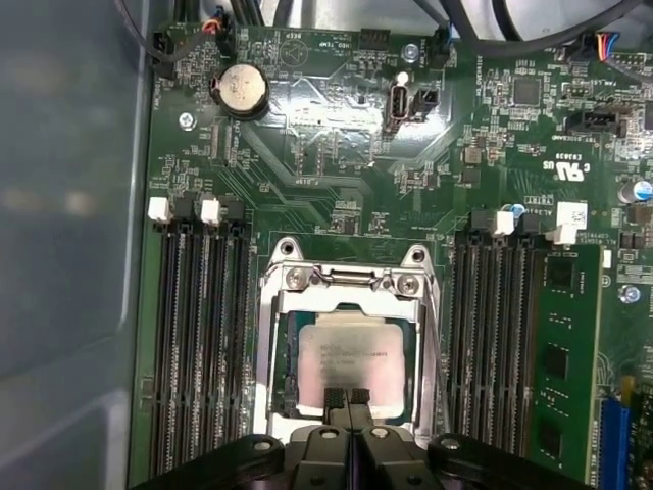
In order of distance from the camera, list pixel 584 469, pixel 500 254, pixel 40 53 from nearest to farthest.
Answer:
pixel 40 53, pixel 584 469, pixel 500 254

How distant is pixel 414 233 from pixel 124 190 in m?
0.120

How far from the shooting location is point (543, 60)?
17.5 centimetres

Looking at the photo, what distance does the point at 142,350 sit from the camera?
17.0 centimetres

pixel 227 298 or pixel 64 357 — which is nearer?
pixel 64 357

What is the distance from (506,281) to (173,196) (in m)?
0.146

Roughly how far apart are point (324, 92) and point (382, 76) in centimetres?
2.6

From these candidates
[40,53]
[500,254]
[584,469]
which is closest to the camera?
[40,53]

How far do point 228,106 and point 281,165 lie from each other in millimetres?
33

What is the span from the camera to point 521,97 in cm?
17.5

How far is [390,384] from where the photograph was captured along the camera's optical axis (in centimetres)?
16.4

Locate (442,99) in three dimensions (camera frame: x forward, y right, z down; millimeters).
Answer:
(175, 51, -65)

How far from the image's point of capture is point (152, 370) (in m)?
0.170

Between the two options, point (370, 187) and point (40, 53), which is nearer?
point (40, 53)

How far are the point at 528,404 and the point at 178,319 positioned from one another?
0.495 ft

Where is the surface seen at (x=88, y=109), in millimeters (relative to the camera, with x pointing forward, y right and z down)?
(134, -79, -47)

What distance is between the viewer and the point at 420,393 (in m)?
0.170

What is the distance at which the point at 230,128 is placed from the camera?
17.4 centimetres

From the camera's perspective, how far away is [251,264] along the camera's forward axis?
0.172 m

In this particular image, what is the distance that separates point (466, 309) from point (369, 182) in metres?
0.068

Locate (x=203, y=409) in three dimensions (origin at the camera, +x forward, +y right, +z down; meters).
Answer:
(0.170, -0.051, 0.068)

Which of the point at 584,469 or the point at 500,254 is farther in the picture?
the point at 500,254

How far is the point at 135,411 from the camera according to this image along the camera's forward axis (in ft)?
0.557
